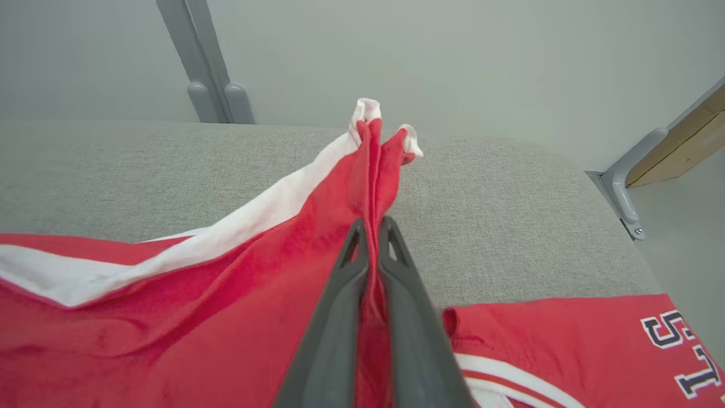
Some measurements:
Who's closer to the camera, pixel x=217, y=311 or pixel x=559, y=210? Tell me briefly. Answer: It looks like pixel x=217, y=311 is nearer.
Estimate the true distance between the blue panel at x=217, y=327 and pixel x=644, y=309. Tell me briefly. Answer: I don't see a blue panel.
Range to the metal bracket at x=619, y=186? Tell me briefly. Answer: 72 centimetres, roughly.
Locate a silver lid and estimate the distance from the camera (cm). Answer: I don't see the silver lid anywhere in the frame.
